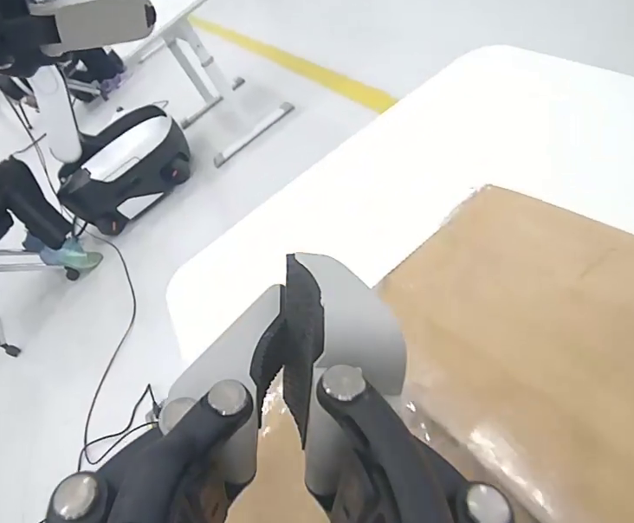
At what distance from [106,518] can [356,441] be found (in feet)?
0.147

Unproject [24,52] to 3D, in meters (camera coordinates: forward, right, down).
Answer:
(0.180, -0.132, -0.095)

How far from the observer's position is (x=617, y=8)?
149.1 cm

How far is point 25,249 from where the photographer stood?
1971mm

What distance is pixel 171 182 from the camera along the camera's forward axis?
2.061 meters

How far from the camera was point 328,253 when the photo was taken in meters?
0.488

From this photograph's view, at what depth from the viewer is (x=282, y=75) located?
7.765 ft

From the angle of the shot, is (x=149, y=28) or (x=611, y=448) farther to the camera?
(x=149, y=28)

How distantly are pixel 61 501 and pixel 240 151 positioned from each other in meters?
2.118

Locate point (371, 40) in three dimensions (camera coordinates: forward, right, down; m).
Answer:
(2.156, 0.268, -1.126)

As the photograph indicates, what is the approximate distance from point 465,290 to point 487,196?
0.059 m

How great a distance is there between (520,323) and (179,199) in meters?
2.036

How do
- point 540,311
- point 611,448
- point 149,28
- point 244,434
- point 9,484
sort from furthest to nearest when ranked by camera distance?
point 9,484
point 149,28
point 540,311
point 611,448
point 244,434

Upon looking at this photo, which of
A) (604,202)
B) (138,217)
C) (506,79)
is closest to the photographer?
(604,202)

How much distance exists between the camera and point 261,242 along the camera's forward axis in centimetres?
55.7

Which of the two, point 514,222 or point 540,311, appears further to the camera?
point 514,222

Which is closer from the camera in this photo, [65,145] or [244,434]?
[244,434]

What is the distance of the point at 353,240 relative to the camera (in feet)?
1.581

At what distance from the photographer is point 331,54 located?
2268 mm

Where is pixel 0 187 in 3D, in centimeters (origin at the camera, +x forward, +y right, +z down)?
(159.9, -128.0, -30.5)

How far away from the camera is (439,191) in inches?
18.60

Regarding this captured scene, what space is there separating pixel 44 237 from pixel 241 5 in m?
2.781

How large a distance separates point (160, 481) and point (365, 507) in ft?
0.123
